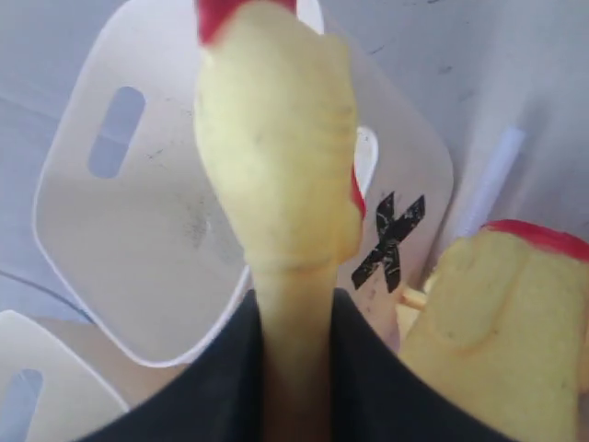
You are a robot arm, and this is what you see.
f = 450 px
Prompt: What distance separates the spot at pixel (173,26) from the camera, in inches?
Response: 12.1 in.

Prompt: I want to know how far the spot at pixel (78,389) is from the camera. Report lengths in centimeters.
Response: 36.7 cm.

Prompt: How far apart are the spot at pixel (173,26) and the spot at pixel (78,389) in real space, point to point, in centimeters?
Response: 29.0 cm.

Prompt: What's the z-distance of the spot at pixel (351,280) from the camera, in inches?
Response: 8.3 in.

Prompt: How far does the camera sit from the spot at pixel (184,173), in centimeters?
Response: 40.1 cm.

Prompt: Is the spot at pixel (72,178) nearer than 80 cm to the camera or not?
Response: Yes.

